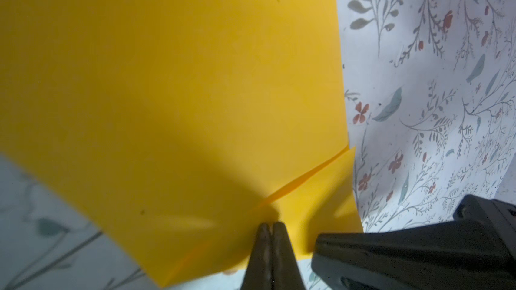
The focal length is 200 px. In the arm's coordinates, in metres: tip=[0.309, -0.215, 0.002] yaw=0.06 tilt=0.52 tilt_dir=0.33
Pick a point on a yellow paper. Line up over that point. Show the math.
Yellow paper: pixel (172, 107)
Going straight down, the gripper lands at: (267, 229)
Gap right in the picture ≈ -0.032 m
Gap up in the picture ≈ 0.062 m
Picture right, in the arm's axes = (cos(yaw), sin(yaw)) = (cos(0.06), sin(0.06)) = (0.998, 0.060)
Picture up, in the arm's axes = (-sin(yaw), cos(yaw)) = (-0.060, 0.998)
Move = gap right × picture right + gap up × picture up = -0.032 × (0.998, 0.060) + 0.062 × (-0.060, 0.998) = (-0.036, 0.060) m
Target = tip + move = (0.309, -0.215) + (-0.036, 0.060) = (0.273, -0.155) m
Length of the move = √((-0.036)² + 0.060²) = 0.070 m
Already lined up (within 0.02 m)? 0.070 ≥ 0.02, so no
